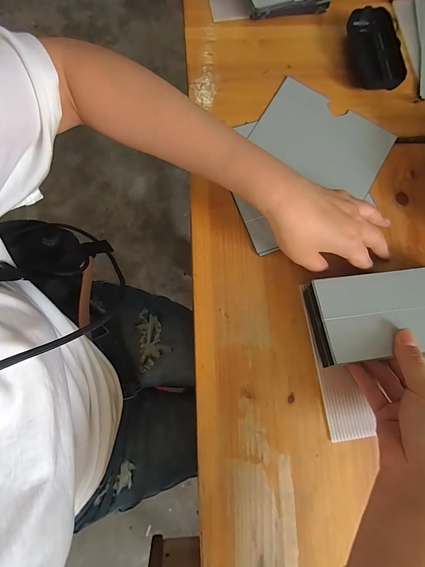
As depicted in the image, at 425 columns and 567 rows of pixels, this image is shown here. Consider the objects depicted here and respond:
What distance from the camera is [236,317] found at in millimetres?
315

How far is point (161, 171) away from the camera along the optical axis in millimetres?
1156

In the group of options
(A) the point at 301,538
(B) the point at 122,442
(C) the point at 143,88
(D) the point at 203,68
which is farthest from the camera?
(B) the point at 122,442

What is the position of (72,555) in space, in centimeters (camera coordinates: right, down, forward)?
(-41.3, 78.6, 89.6)

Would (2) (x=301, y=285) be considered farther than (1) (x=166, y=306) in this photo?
No

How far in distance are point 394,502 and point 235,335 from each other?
170mm

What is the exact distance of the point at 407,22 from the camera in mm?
373

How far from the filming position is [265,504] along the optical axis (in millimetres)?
297

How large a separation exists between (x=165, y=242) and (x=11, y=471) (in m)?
0.960

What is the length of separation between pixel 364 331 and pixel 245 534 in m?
0.220

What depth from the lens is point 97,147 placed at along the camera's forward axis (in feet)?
3.686

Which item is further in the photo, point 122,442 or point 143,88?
point 122,442

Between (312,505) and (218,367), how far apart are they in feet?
0.507

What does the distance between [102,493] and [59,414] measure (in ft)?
1.109

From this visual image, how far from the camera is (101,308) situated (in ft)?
1.610

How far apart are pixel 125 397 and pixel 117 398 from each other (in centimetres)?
2.5

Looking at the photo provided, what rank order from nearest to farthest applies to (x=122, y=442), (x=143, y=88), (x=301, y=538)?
1. (x=143, y=88)
2. (x=301, y=538)
3. (x=122, y=442)

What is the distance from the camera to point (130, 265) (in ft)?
3.604

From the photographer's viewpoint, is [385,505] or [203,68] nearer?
[385,505]

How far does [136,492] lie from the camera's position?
1.664ft

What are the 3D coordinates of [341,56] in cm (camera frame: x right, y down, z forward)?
(16.9, -30.0, 36.2)

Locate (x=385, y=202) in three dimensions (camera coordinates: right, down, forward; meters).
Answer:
(0.204, -0.099, 0.345)

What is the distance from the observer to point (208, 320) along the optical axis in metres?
0.312
